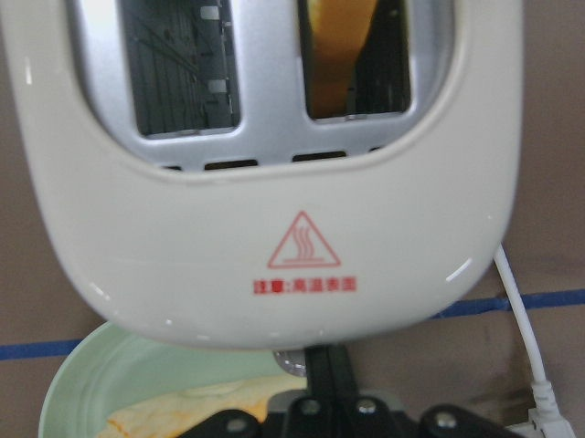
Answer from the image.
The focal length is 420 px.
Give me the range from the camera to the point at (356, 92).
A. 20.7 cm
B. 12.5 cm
B. 12.5 cm
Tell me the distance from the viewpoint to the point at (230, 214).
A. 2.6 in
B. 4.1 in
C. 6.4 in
B. 4.1 in
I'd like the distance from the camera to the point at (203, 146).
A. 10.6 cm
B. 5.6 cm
A. 10.6 cm
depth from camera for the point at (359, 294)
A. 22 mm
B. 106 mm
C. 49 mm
B. 106 mm
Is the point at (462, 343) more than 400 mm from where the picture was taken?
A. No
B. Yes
A. No
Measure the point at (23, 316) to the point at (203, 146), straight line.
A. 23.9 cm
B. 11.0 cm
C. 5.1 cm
A. 23.9 cm
